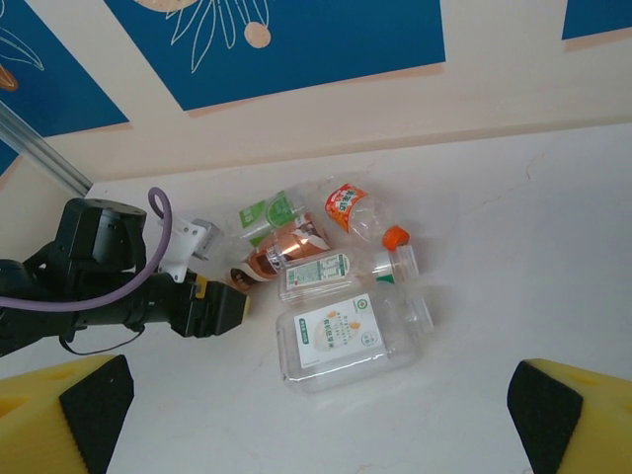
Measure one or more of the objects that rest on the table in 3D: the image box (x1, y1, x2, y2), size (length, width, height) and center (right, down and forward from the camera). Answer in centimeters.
1. clear plastic bottle: [276, 281, 432, 393]; [15.9, 8.4, 5.2]; [4.3, 10.9, 42.0] cm
2. bottle with green label: [278, 245, 420, 306]; [15.8, 4.7, 5.8]; [4.0, 5.0, 46.1] cm
3. clear plastic bottle: [315, 179, 410, 251]; [13.9, 5.4, 5.7]; [6.1, -2.0, 50.5] cm

